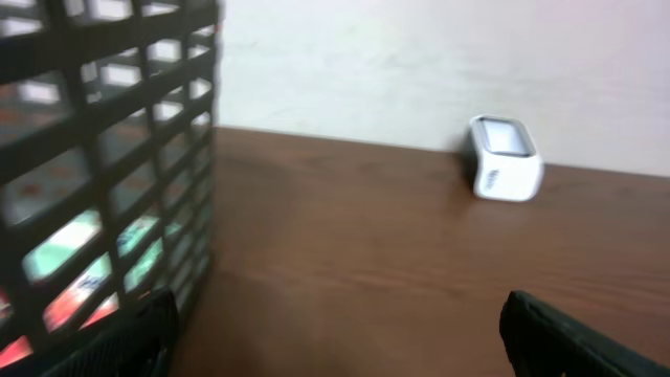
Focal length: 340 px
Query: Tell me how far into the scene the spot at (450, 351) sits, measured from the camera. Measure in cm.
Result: Approx. 27.5 cm.
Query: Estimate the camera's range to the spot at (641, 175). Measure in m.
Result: Approx. 0.632 m.
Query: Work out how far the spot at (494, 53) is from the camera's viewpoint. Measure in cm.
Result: Approx. 54.1 cm.
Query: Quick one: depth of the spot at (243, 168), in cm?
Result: Approx. 49.2 cm.
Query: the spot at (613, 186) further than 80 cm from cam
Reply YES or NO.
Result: NO.
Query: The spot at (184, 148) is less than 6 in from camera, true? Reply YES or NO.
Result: NO.
